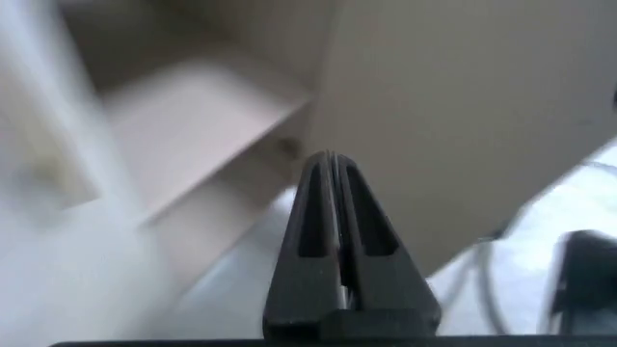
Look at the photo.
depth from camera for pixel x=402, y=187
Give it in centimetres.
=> 65.0
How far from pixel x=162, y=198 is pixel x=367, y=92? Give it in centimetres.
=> 37.3
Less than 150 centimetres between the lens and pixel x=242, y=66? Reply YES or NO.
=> YES.
